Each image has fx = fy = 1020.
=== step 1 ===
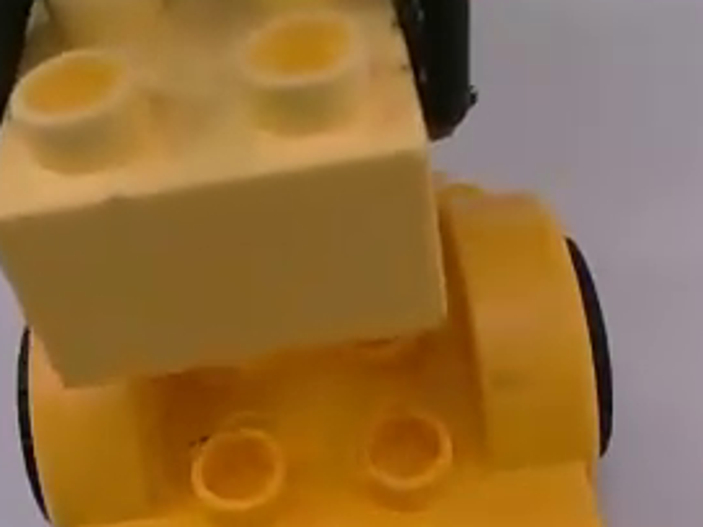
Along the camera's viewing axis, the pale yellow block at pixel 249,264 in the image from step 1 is 7.8 cm out.
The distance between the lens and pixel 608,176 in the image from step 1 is 15.3 cm.
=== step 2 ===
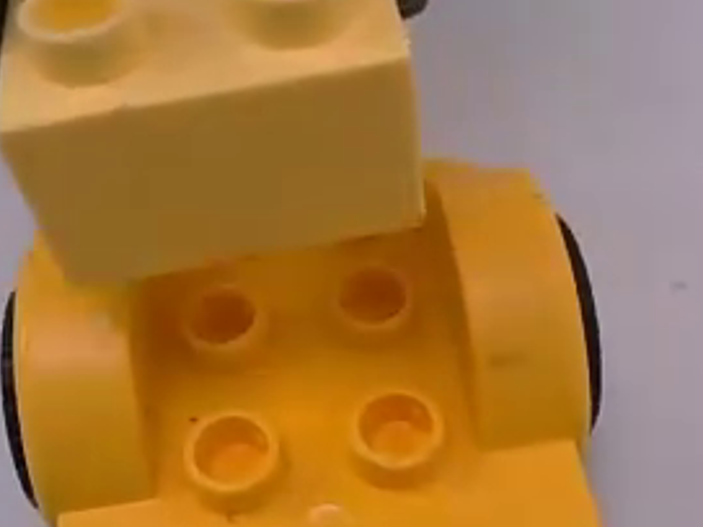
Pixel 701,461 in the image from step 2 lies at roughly 12.1 cm from the camera.
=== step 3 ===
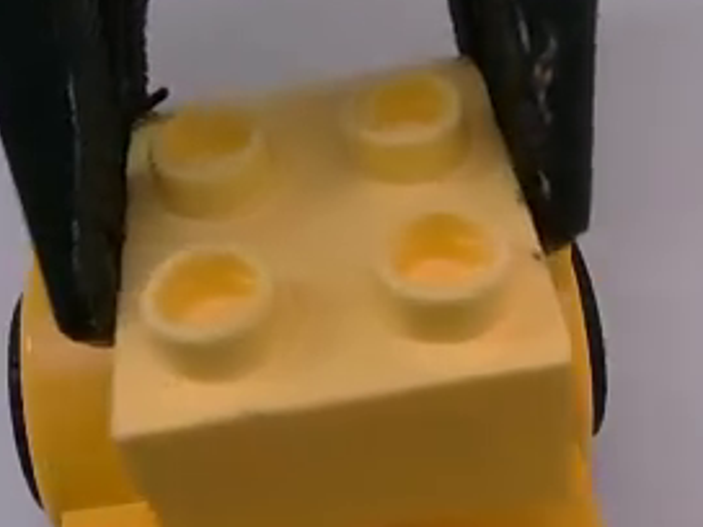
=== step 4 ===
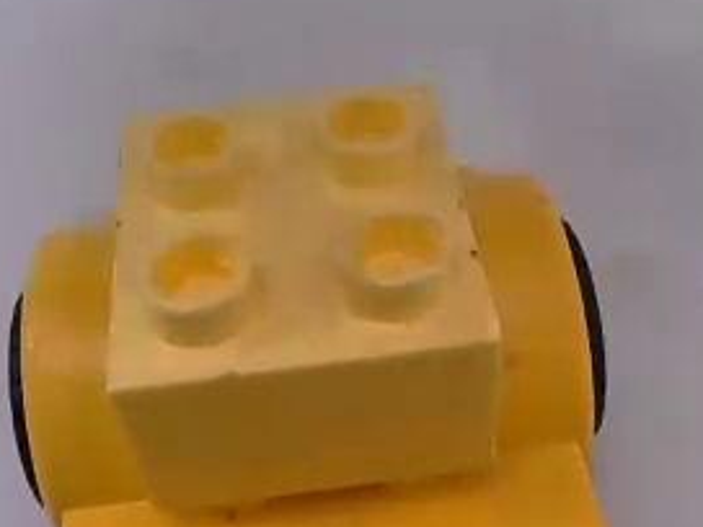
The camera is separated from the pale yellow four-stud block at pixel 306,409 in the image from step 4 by 8.5 cm.
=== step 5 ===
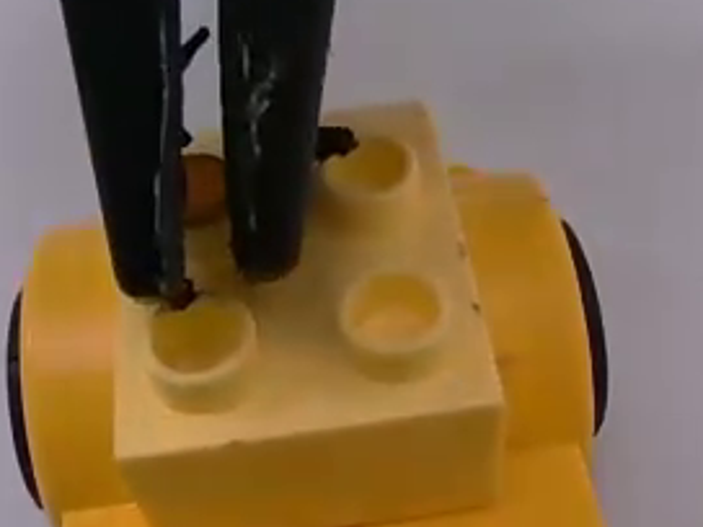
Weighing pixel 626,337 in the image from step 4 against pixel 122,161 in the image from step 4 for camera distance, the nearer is pixel 122,161 in the image from step 4.
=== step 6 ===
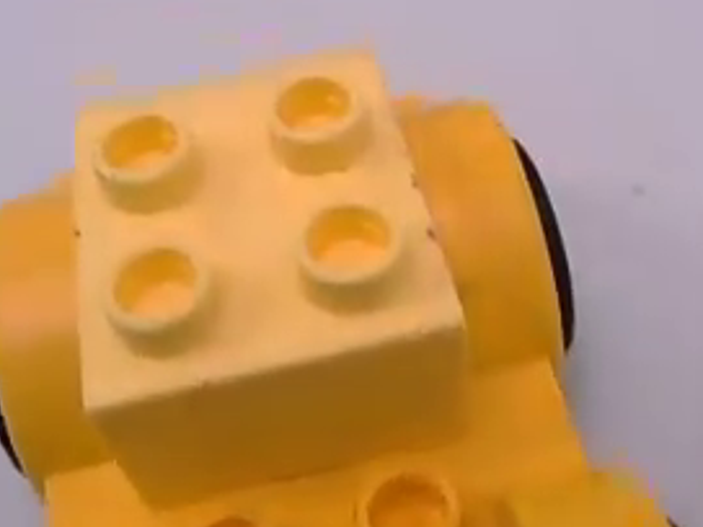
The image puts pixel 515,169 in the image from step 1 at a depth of 15.6 cm.
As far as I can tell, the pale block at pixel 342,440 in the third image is 7.4 cm from the camera.
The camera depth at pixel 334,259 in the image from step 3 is 7.9 cm.
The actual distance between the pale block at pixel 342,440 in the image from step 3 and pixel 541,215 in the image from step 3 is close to 2.4 cm.
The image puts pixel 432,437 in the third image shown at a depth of 7.5 cm.
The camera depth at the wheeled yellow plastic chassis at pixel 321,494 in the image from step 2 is 9.5 cm.
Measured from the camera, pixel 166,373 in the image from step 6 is 8.3 cm away.
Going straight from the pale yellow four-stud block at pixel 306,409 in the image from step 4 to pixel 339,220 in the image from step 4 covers 1.7 cm.
